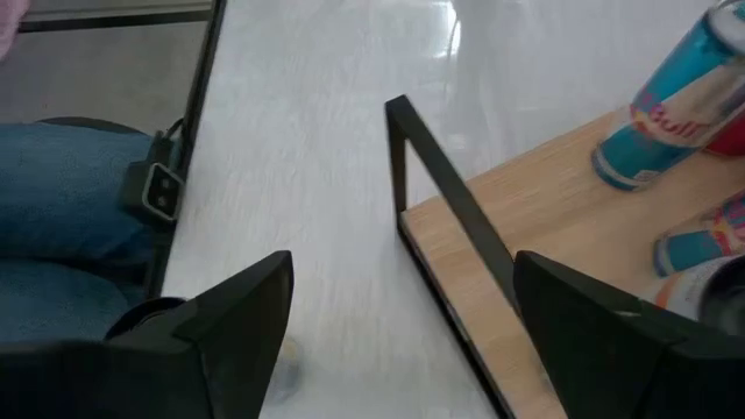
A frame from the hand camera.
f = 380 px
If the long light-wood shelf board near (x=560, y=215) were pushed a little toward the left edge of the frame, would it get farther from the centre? no
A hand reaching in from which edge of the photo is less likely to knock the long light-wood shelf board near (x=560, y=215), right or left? left
